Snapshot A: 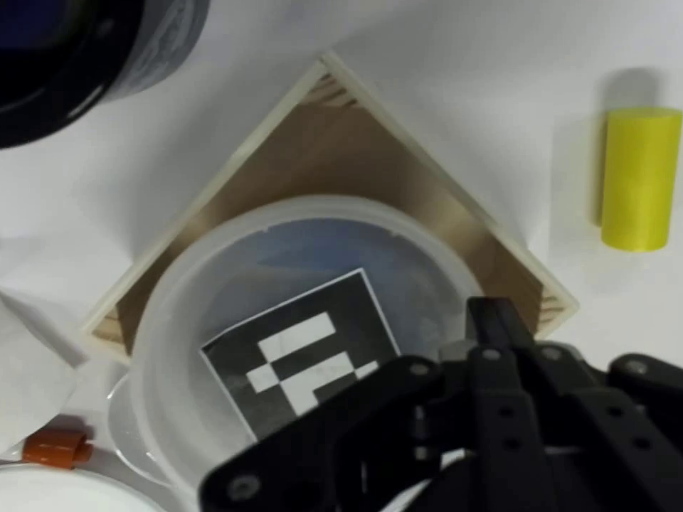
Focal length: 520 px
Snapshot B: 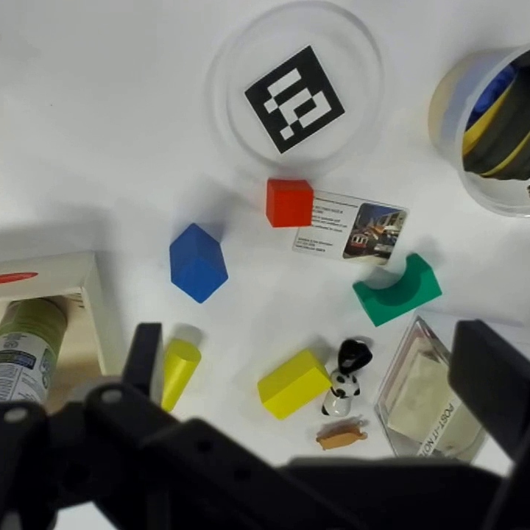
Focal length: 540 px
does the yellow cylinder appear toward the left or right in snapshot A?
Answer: right
